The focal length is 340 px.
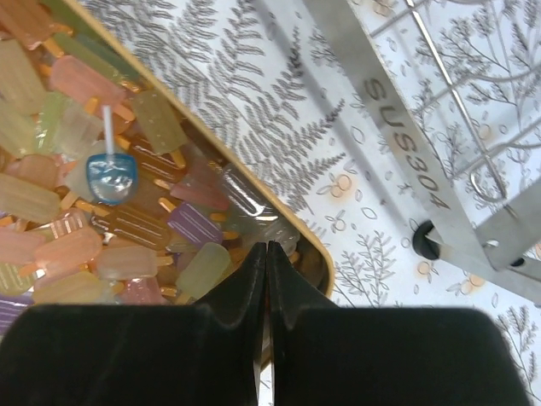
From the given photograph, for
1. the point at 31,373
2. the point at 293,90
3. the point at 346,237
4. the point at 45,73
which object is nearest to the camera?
the point at 31,373

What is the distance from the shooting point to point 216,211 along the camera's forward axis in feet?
0.55

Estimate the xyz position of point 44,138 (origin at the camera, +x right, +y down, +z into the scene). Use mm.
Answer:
(-98, -28, 145)

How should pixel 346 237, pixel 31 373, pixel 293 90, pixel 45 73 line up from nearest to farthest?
pixel 31 373 → pixel 45 73 → pixel 293 90 → pixel 346 237

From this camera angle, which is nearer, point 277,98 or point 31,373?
point 31,373

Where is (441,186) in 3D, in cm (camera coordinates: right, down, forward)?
(6.8, -0.7, 13.2)

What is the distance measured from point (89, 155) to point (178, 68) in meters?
0.06

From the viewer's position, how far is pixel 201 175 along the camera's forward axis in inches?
6.45

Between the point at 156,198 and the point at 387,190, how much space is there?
126mm

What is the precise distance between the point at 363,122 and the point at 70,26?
0.14m

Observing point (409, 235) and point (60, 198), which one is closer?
point (60, 198)

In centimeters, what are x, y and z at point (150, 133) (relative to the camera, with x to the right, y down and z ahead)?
(-5.5, -3.2, 15.5)

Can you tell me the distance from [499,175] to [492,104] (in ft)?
0.14

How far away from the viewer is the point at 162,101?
0.15 metres

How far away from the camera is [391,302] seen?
20.7 centimetres

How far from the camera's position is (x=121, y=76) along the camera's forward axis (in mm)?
149

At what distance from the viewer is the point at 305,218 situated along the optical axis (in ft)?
0.61

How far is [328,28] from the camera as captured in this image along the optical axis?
12.5 centimetres

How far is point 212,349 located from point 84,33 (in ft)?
0.52

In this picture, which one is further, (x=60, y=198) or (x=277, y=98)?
(x=277, y=98)

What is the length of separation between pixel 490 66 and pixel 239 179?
0.523 ft

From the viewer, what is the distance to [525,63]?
197 mm

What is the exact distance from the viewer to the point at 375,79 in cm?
12.2
